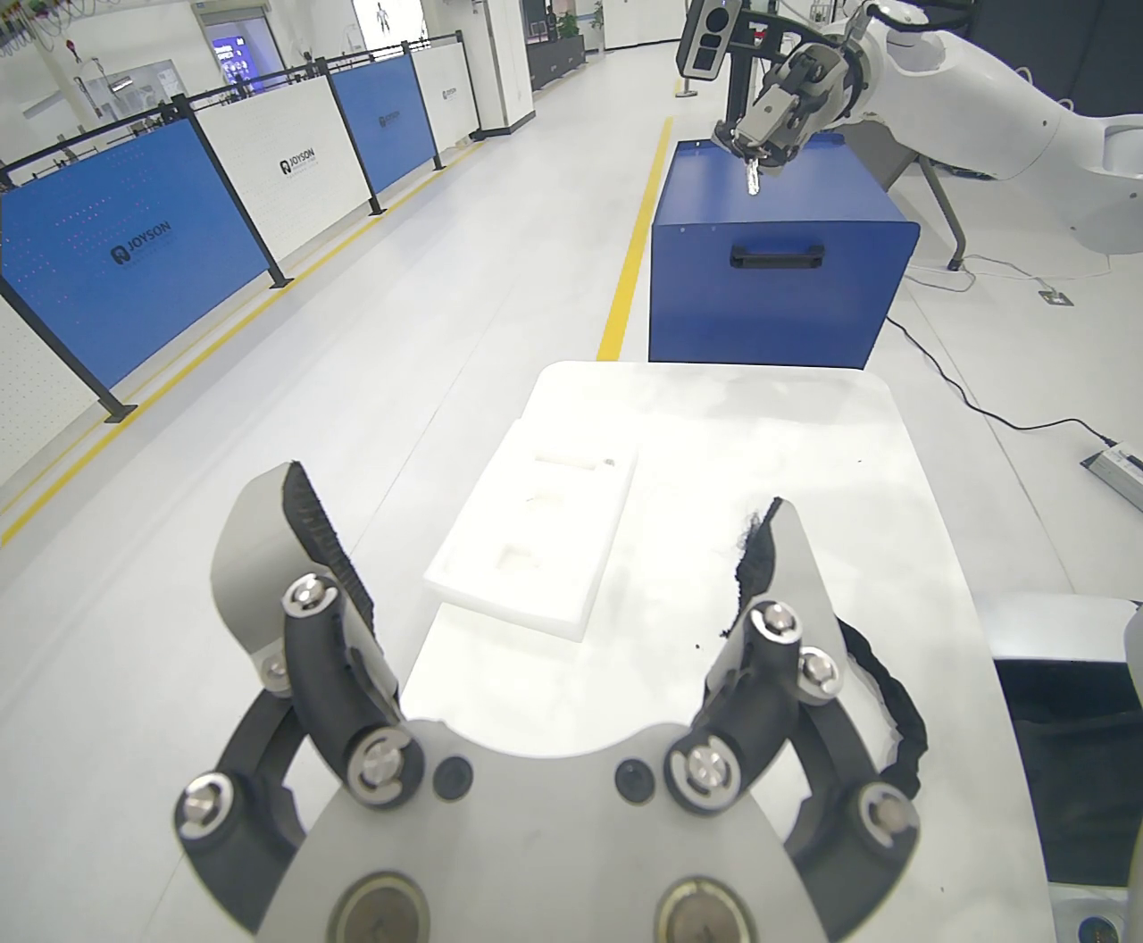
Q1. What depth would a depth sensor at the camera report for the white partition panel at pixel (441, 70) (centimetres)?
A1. 448.9 centimeters

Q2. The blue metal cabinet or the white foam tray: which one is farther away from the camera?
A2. The blue metal cabinet

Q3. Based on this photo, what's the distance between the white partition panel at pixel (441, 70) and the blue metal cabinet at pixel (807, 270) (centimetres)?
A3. 588.6 centimeters

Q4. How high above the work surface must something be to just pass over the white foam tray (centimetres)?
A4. 4.2 centimeters

